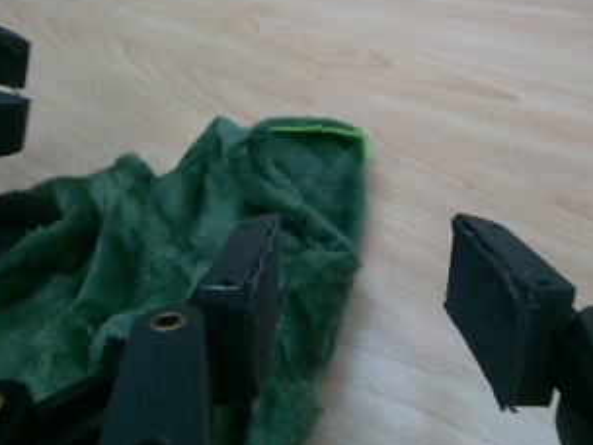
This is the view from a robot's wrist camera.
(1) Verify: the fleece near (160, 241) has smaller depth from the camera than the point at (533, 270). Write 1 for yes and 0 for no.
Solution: 0
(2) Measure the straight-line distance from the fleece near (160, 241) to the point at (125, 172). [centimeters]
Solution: The distance is about 4.3 centimeters.
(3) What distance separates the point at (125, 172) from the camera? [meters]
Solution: Roughly 0.200 meters.
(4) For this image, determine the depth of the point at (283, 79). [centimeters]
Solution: Close to 25.0 centimeters.
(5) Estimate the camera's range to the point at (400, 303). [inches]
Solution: 6.4 inches from the camera.
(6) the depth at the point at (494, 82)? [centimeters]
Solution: Its depth is about 21.5 centimeters.
